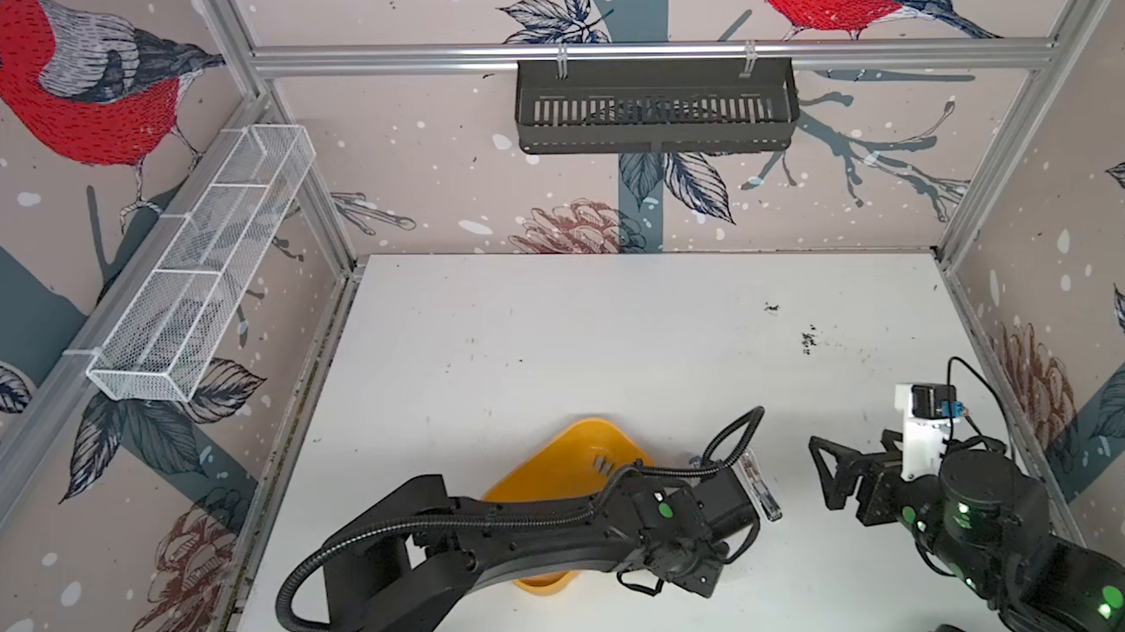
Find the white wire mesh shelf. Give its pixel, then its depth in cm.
(162, 335), 72.2 cm
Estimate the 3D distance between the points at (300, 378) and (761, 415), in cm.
83.9
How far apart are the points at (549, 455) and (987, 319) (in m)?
0.837
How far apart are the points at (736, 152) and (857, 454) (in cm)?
66.0
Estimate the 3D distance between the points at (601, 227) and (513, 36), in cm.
39.5
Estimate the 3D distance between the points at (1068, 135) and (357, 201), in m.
1.236
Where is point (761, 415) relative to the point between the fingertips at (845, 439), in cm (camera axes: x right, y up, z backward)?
-9.5, 2.9, 1.0
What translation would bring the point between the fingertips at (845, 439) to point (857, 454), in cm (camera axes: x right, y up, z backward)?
-2.5, 0.7, 10.1
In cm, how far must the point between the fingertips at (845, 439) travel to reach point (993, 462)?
20.4
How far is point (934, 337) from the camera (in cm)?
111.3
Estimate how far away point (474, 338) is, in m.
1.118
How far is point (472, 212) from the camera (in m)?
1.203
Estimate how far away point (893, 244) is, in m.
1.269
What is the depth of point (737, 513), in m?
0.642
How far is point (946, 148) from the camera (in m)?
1.084
